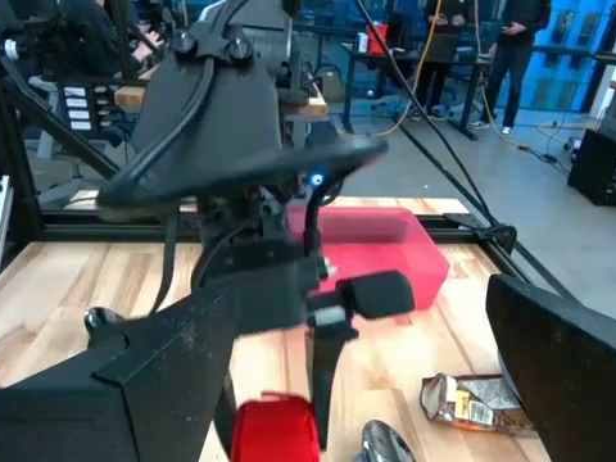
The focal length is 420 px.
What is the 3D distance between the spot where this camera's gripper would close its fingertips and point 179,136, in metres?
0.113

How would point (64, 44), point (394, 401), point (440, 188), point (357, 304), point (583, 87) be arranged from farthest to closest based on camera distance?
point (583, 87) → point (440, 188) → point (64, 44) → point (394, 401) → point (357, 304)

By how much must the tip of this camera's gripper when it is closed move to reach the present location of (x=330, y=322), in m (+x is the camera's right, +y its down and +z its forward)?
(-0.003, 0.038, 0.145)

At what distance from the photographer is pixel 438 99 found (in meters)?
4.228

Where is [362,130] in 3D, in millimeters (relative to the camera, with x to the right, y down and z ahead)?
(547, -1004, 4131)

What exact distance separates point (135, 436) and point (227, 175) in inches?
4.78

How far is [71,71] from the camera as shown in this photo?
5.136 ft

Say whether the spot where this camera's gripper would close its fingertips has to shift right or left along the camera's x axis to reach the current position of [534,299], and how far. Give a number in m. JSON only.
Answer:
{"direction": "right", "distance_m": 0.034}

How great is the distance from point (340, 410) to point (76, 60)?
5.482 feet

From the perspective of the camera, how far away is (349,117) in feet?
14.687

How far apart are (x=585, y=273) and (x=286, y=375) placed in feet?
7.555

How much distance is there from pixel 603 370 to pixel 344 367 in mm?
413

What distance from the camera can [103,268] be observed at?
1.955 feet

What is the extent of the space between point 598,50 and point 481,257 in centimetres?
465.9

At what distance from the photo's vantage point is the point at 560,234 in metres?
2.555

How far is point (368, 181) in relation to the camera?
304.7cm

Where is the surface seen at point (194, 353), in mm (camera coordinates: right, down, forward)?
(-22, 24, 82)

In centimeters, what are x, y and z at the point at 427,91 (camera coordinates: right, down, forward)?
(122.6, -142.0, 417.5)

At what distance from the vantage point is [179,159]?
0.176 m

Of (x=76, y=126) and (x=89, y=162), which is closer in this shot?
(x=89, y=162)

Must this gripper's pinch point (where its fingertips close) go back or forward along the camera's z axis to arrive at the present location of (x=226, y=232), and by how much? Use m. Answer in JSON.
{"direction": "forward", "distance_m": 0.124}

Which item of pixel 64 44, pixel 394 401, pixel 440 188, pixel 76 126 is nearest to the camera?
pixel 394 401

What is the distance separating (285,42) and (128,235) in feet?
1.594

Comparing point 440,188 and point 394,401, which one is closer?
point 394,401

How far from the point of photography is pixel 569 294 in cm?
199.4

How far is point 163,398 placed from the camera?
7.2cm
